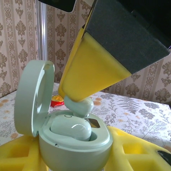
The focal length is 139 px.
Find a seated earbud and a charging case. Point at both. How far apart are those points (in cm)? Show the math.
Seated earbud: pixel (71, 129), depth ~ 6.6 cm
Charging case: pixel (76, 146), depth ~ 5.8 cm
Difference in the image plane ~ 0.5 cm
Depth difference = 6.6 - 5.8 = 0.8 cm
Distance = sqrt(difference in the image plane**2 + depth difference**2) = sqrt(0.5**2 + 0.8**2) = 0.9 cm
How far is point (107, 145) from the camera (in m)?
0.062
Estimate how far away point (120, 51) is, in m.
0.076
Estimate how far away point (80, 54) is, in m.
0.077
